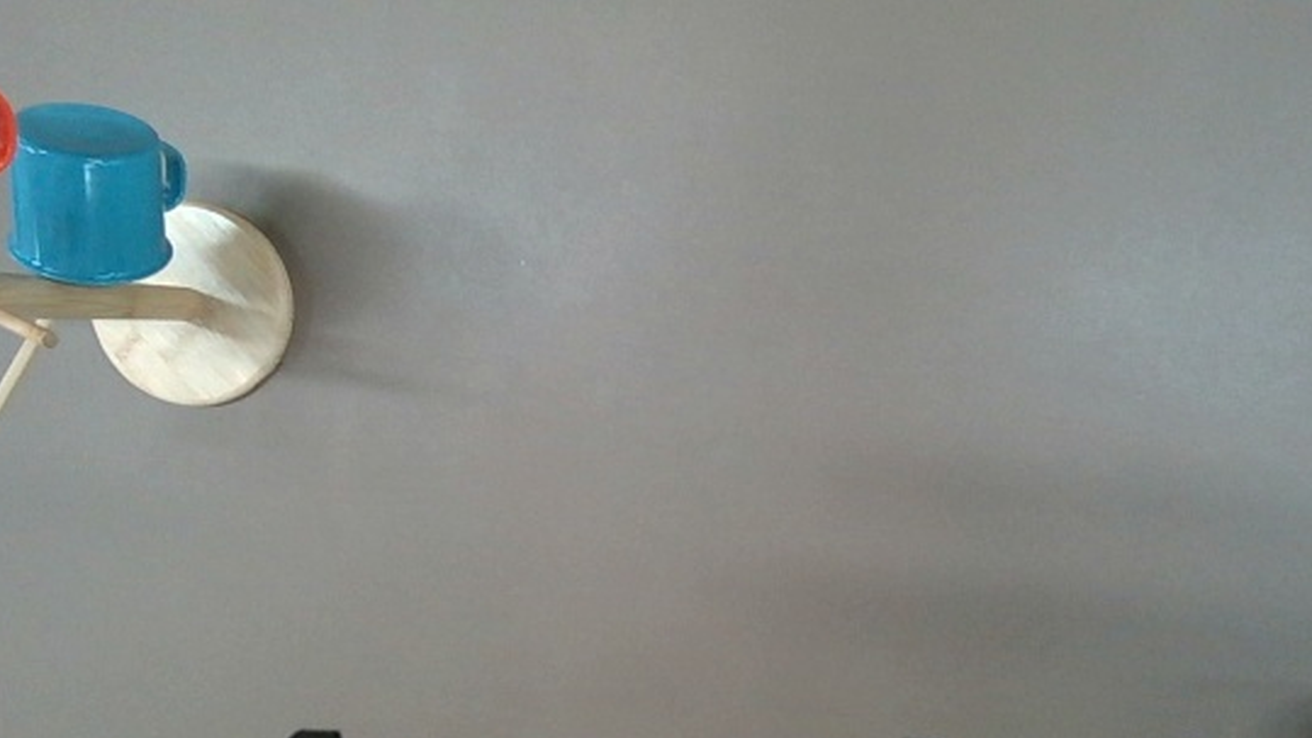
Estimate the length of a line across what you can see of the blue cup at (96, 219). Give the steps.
Actual size ≈ 8.7 cm
Edge pixels: (95, 284), (100, 109)
Apparent size = √((100 − 95)² + (284 − 109)²) = 175 px
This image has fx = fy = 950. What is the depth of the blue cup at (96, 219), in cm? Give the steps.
Distance = focal length × actual size / apparent size = 950 × 8.7 / 175 = 47.2 cm
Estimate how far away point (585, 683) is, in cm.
63.6
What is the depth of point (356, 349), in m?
0.614
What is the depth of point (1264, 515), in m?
0.610
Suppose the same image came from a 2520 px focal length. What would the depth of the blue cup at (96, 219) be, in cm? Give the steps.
Distance = focal length × actual size / apparent size = 2520 × 8.7 / 175 = 125.3 cm
